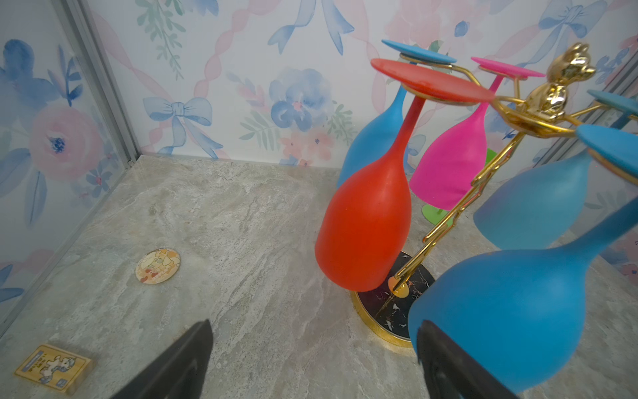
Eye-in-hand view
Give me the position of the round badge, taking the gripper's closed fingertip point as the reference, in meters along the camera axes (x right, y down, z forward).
(-0.235, 0.036, 0.244)
